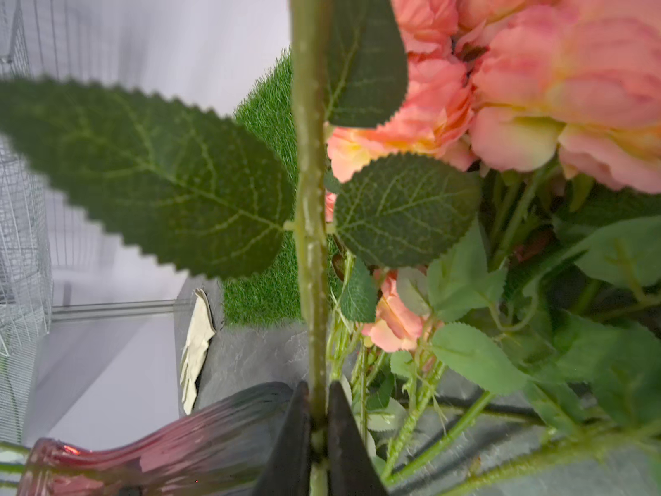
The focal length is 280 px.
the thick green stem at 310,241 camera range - 68mm
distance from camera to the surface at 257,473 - 267mm
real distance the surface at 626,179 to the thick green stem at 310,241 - 91mm
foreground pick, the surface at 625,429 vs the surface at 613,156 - The surface at 613,156
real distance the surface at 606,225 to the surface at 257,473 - 315mm
